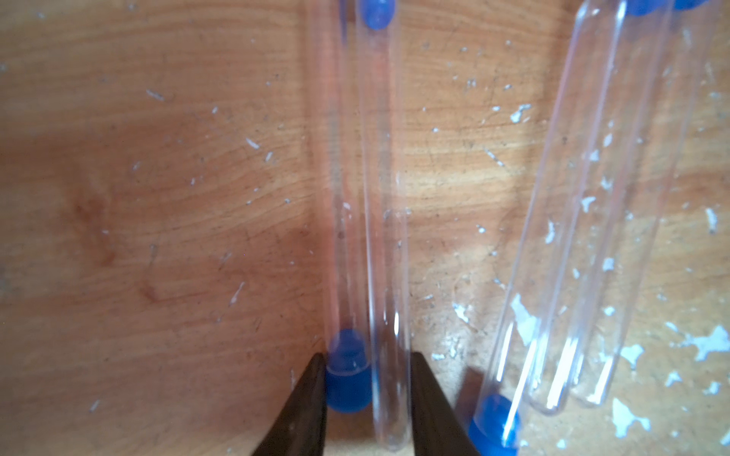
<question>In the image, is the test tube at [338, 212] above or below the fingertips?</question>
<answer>above</answer>
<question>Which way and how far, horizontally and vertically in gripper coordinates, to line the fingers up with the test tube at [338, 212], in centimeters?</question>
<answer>left: 1.2, then up: 4.7</answer>
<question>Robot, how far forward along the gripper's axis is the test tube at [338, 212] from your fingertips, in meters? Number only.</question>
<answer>0.025</answer>
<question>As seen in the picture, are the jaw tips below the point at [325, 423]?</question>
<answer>no</answer>
